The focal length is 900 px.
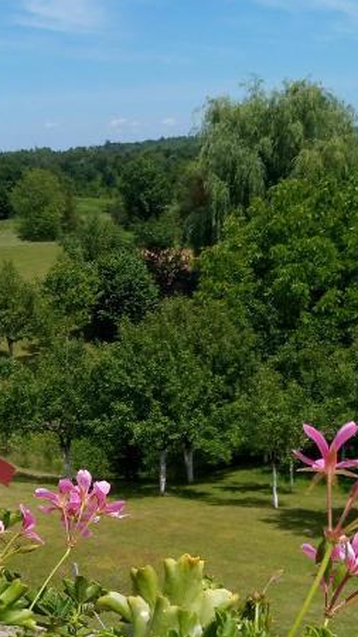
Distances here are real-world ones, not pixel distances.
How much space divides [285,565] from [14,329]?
24445mm

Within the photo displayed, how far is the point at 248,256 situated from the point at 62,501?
29.0 m

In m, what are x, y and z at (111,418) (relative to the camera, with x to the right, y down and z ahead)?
(-1.77, 2.60, 23.46)

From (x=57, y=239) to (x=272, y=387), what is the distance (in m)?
49.9

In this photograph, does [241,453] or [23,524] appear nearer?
[23,524]

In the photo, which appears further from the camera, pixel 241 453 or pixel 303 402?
pixel 241 453

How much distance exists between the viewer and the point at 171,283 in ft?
143

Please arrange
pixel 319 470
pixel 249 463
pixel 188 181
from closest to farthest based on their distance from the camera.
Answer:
pixel 319 470, pixel 249 463, pixel 188 181

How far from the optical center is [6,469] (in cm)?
655

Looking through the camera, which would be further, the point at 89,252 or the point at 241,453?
the point at 89,252

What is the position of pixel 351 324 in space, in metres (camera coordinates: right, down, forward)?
(5.60, 0.25, 30.04)

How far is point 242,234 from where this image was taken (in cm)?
3140

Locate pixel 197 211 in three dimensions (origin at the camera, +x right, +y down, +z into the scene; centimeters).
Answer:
(67, -403, 3555)

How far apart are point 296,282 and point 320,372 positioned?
7.90 meters

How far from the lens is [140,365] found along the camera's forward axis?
23713 mm

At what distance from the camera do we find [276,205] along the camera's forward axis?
30973 millimetres

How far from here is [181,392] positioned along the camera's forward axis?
23.0 m

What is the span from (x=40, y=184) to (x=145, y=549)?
215 ft

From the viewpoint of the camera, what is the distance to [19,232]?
75.8 metres

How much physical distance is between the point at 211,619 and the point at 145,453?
77.6 ft

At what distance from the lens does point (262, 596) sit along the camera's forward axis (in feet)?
7.05

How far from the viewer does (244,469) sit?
27950 millimetres

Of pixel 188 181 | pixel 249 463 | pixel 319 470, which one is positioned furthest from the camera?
pixel 188 181
